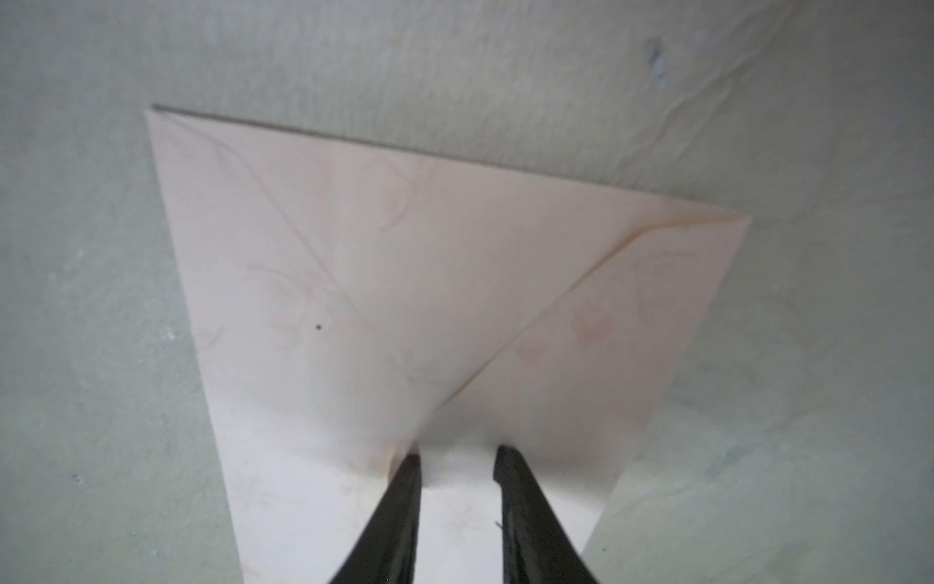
Before grasping, in my camera's picture, do I need to go up or down to point straight at the envelope?
up
